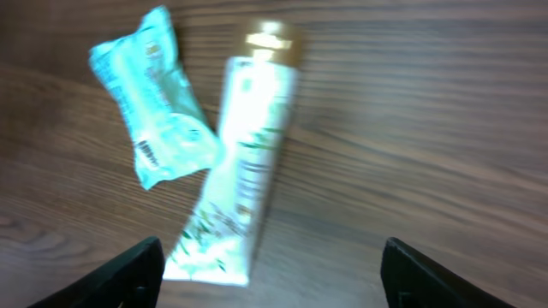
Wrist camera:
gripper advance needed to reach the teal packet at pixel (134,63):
15.1 centimetres
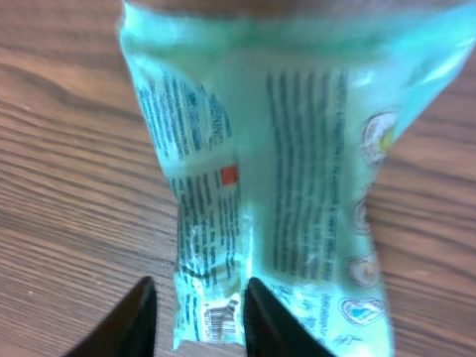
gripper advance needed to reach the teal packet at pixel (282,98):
2.7 centimetres
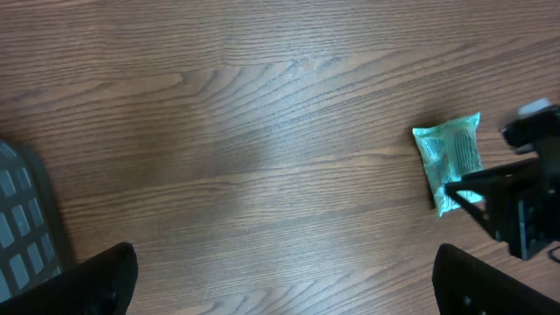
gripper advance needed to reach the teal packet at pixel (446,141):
26.2 centimetres
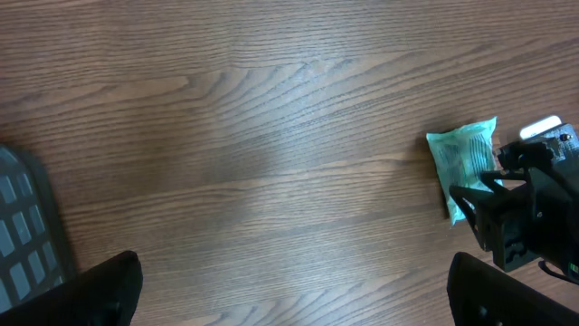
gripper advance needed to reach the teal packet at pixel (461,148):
25.1 centimetres
